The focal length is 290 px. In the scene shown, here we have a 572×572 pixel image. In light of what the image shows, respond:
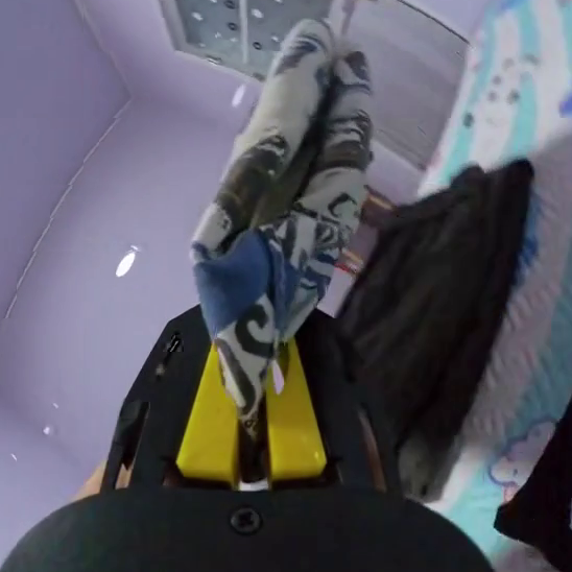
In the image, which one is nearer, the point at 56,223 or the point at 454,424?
the point at 454,424

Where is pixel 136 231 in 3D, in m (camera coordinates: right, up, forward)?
(-1.175, 0.443, 2.116)

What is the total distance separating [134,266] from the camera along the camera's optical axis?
209.8cm

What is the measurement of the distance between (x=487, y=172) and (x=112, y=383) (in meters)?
2.545

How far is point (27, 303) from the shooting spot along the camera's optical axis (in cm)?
197.9

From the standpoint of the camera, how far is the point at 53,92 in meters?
1.442

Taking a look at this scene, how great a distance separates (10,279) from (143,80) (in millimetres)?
2068

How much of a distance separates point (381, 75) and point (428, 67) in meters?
0.240

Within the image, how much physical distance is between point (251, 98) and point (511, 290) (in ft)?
6.586

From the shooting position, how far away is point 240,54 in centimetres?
136.5

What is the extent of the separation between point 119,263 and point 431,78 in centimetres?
233.3

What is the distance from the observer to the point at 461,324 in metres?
0.251

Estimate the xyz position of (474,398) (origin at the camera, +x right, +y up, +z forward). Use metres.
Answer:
(0.163, -0.093, 0.215)

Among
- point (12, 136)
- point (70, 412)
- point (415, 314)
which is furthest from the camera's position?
point (70, 412)

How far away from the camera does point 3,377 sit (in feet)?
6.215

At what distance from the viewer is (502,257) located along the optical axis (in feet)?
0.786

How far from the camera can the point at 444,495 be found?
0.192m

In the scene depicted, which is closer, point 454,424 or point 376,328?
point 454,424

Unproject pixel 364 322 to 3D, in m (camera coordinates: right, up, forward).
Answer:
(0.114, -0.051, 0.416)

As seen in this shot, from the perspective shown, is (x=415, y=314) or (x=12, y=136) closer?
(x=415, y=314)

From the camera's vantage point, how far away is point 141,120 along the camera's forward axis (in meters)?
2.187

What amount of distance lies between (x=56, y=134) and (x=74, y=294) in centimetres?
133.3

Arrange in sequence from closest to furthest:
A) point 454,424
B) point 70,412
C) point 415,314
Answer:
1. point 454,424
2. point 415,314
3. point 70,412
